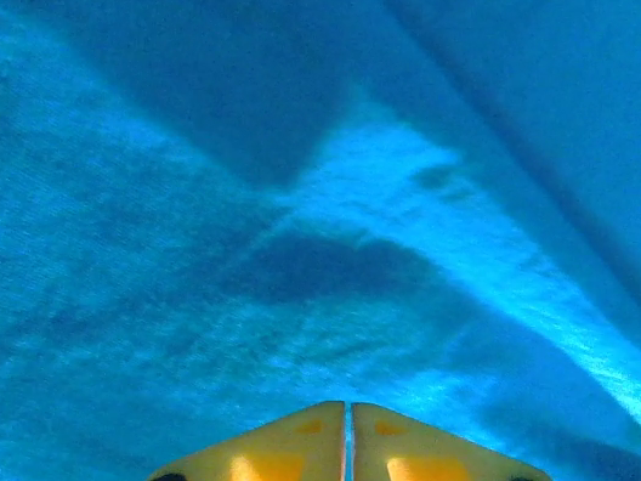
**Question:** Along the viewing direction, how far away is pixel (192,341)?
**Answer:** approximately 9.3 cm

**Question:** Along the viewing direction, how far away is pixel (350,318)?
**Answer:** approximately 9.6 cm

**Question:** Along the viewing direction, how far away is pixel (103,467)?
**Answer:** approximately 10.0 cm

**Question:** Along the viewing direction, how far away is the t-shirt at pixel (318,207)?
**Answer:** approximately 8.7 cm

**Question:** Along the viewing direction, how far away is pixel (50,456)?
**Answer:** approximately 9.7 cm

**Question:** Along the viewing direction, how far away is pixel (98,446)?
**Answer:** approximately 9.8 cm

